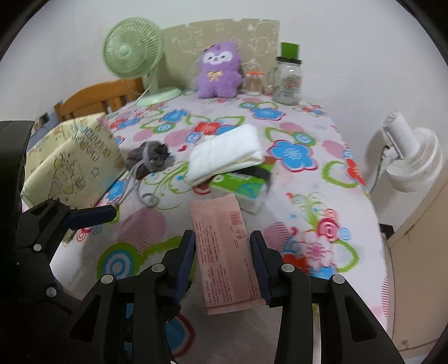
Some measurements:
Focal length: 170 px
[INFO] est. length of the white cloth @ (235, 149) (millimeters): 84
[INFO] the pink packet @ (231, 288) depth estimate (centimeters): 9.7
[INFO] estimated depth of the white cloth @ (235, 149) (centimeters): 16.7
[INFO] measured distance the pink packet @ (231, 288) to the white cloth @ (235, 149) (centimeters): 12.5
